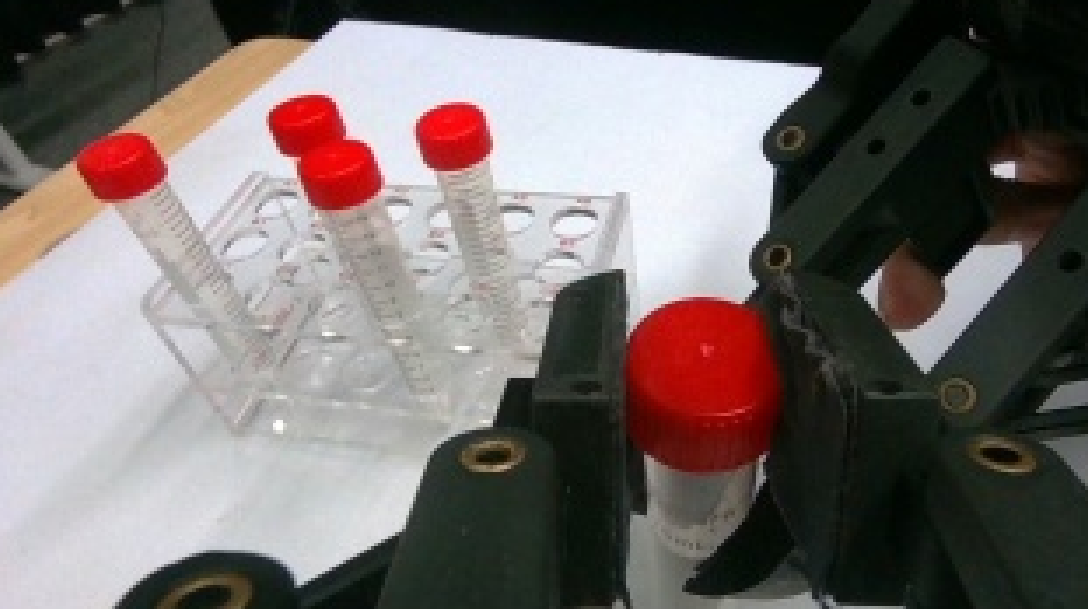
> Which direction, right or left, gets the red screw cap at <697, 362> over to the red-capped test tube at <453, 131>?
left
> Is the red screw cap at <697, 362> wider than 2 inches in width? True or false?
false
> would the red-capped test tube travel farther from the camera or closer to it on its way to the red screw cap at <697, 362>?
closer
> in the photo, does the red screw cap at <697, 362> have to go down or up to get to the red-capped test tube?
up
